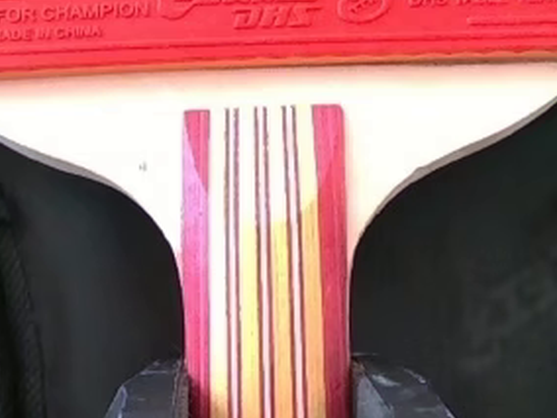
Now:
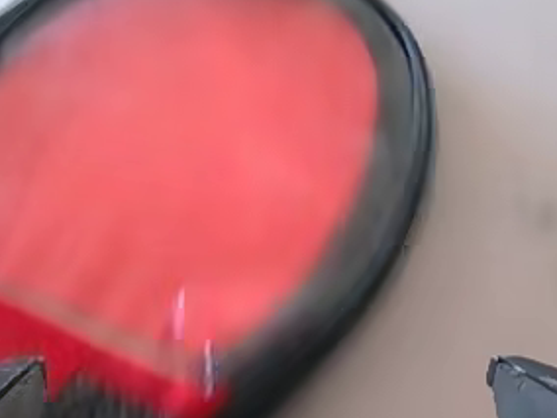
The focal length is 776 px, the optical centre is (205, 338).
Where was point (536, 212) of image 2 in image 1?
out of view
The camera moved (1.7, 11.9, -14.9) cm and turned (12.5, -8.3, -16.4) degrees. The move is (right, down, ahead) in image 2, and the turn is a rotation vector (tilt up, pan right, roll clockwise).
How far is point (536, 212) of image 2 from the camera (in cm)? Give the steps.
Match in image 1: out of view, so can't triangulate
Estimated depth ≈ 23.4 cm
